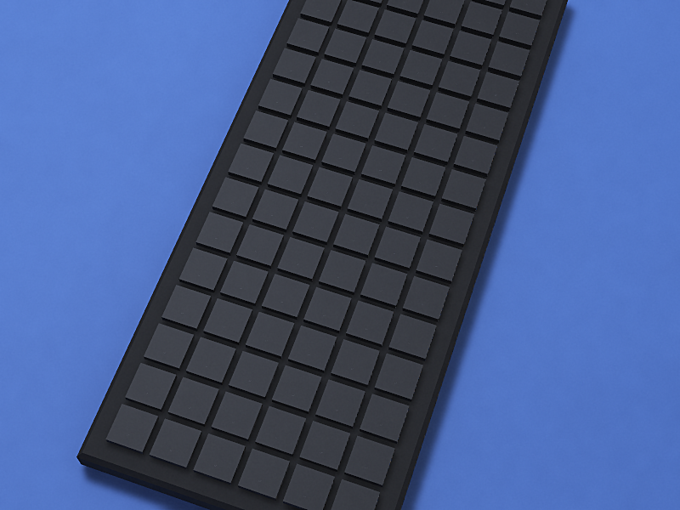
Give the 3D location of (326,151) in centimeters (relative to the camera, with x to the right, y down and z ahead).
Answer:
(-0.6, -4.7, 53.4)

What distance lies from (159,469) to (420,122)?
19.9cm

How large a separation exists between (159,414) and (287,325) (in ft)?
0.212

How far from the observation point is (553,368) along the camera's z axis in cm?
50.5

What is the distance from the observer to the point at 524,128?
1.791 feet

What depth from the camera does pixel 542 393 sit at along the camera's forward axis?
500mm

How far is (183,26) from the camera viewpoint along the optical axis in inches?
23.09

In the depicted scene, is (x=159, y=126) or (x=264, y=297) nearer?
(x=264, y=297)

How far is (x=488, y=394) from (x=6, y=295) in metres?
0.216

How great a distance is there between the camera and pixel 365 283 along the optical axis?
0.504 metres

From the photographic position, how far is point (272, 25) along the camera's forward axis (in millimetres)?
587

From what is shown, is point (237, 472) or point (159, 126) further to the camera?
point (159, 126)

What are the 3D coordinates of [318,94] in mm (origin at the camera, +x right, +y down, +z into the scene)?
(-10, -75, 548)

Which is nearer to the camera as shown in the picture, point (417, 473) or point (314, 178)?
point (417, 473)

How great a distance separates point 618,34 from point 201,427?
288 millimetres

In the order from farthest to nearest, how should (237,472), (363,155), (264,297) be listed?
(363,155) → (264,297) → (237,472)

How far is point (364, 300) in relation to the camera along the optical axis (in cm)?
50.4

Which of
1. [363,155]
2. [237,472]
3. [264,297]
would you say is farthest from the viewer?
[363,155]

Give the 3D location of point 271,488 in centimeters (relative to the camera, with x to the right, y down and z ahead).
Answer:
(-2.7, 9.2, 46.3)

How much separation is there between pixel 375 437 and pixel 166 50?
0.227 m

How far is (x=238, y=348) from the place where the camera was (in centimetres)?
49.3

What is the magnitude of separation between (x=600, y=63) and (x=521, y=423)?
19.3 centimetres

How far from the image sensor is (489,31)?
56.6 centimetres
